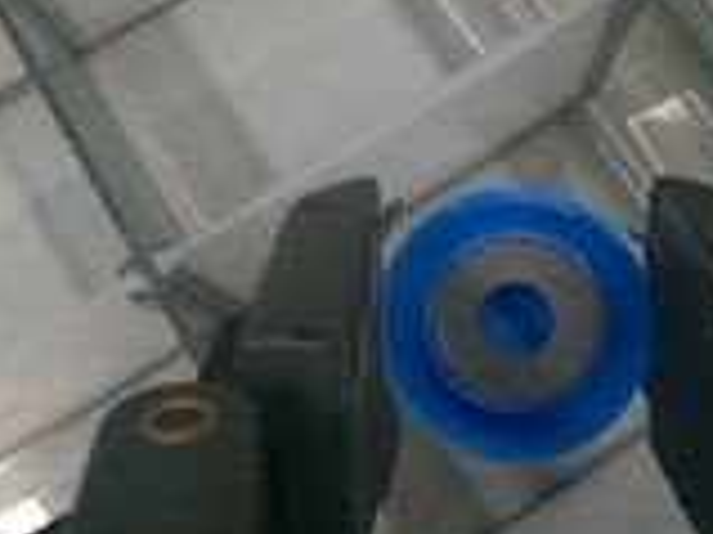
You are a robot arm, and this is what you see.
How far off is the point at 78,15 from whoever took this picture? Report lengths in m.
About 0.144 m
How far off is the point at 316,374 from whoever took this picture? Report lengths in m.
About 0.063 m
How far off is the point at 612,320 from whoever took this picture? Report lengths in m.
About 0.093 m
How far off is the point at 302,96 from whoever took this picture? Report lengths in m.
About 0.152 m
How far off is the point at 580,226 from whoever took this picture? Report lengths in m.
About 0.093 m
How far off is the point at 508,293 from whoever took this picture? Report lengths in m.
About 0.096 m
